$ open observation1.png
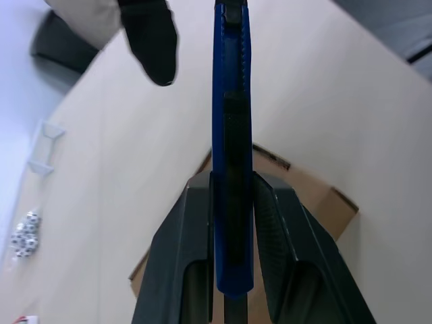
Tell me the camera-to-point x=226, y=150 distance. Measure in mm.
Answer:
94 millimetres
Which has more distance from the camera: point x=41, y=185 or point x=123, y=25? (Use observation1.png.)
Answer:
point x=41, y=185
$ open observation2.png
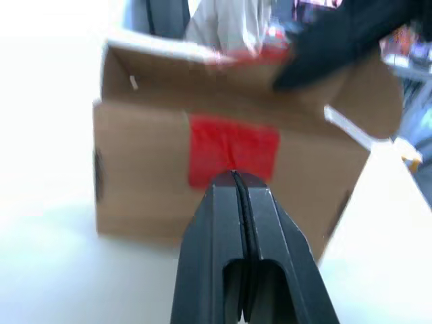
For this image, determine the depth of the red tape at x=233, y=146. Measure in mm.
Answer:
114 millimetres
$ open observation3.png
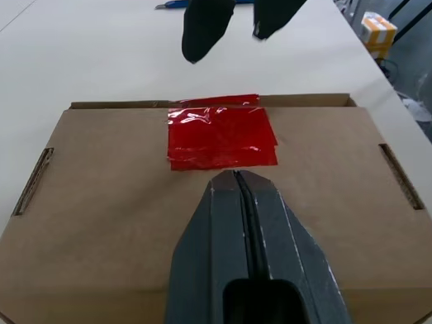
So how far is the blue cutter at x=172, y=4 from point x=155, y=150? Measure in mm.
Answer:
316 millimetres
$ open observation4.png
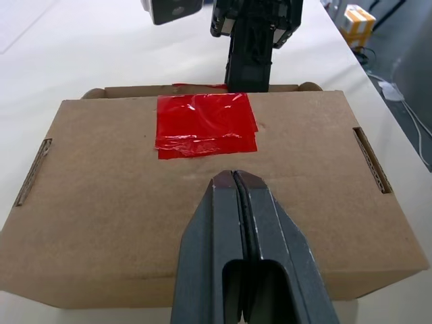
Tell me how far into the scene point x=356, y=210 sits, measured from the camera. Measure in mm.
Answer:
97 millimetres
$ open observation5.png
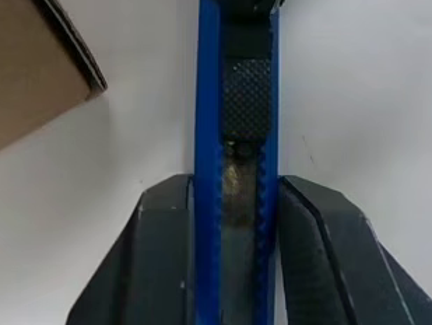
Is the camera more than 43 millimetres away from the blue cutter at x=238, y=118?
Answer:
yes
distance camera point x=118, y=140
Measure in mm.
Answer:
102 millimetres
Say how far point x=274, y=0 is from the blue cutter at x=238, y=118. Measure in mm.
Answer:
21 millimetres
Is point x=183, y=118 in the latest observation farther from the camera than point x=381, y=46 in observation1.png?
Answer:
no
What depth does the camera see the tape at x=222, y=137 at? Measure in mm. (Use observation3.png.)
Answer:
133 millimetres
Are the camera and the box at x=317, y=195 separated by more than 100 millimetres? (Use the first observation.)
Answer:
yes
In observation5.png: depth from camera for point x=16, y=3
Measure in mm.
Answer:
60 millimetres
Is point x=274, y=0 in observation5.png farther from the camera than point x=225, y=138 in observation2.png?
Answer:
no
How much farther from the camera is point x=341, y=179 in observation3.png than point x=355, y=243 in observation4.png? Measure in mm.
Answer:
27 millimetres
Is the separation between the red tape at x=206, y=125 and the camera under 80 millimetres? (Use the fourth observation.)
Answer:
no
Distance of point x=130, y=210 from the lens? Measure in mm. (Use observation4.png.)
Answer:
97 millimetres
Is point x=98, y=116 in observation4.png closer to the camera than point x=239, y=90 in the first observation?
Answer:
no
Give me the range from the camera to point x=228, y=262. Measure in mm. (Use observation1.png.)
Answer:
92 millimetres
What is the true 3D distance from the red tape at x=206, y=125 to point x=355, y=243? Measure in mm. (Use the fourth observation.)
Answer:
77 millimetres
